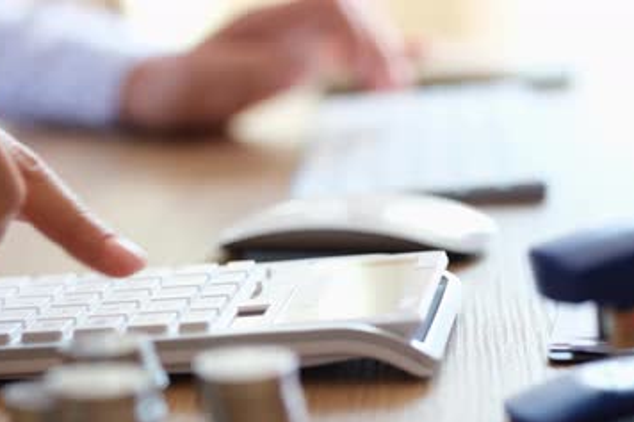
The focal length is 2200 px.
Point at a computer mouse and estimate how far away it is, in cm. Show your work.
Location: (362, 227)
Edge pixels: (219, 237), (494, 223)
Span in the image = √((494 - 219)² + (237 - 223)²) = 275 px
Real span ≈ 9.0 cm
Depth = focal length × real span / span in the image = 2200 × 9.0 / 275 = 72.0 cm
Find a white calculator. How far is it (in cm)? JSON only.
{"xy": [196, 316], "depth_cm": 59.3}
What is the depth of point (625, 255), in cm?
54.2
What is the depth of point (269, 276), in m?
0.63
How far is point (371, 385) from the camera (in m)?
0.58
